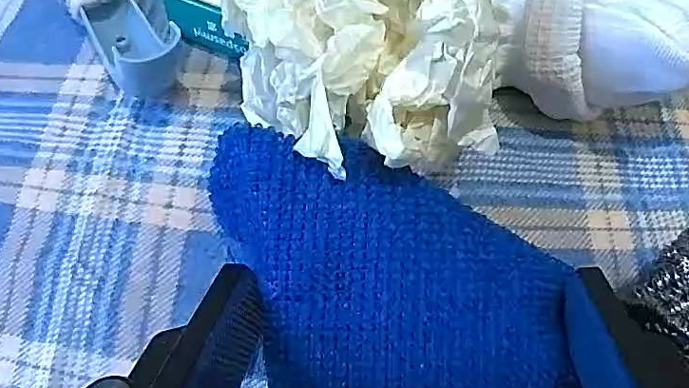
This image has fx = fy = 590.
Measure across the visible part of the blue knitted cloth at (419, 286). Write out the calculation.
Physical size ≈ 5.9 cm
Endpoints: (260, 286), (563, 286)
Size in the image = 563 − 260 = 303 px
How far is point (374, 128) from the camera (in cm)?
11.0
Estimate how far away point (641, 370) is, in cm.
8.0
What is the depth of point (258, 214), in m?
0.108
